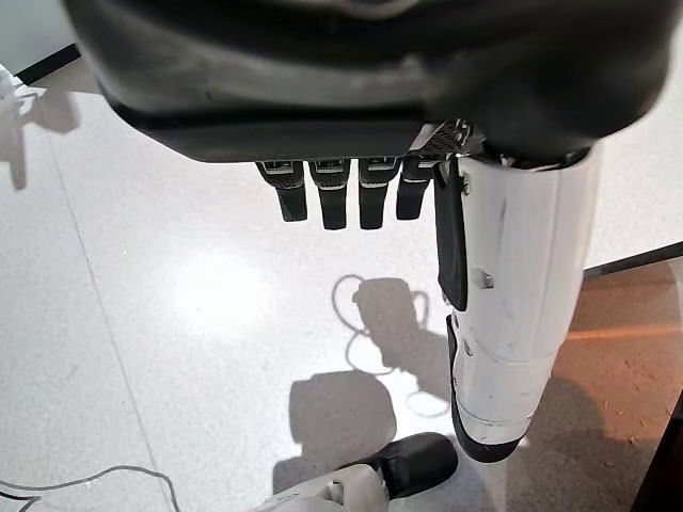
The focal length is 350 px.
<question>distance from camera to the point at column 630, row 410? (in cm)</question>
<answer>47.7 cm.</answer>
<question>In three-dimensional space, how far apart are the point at column 590, row 326 and the point at column 106, row 129? (in cm)</question>
<answer>101.0 cm.</answer>
<question>camera to the point at column 106, row 129 distance pls
(in cm)</question>
<answer>76.3 cm.</answer>
<question>Which one's nearer, the point at column 395, row 481 or the point at column 590, row 326?</question>
<answer>The point at column 395, row 481.</answer>
<question>Is the point at column 487, row 494 more in the foreground than the point at column 428, row 264?</question>
<answer>Yes.</answer>
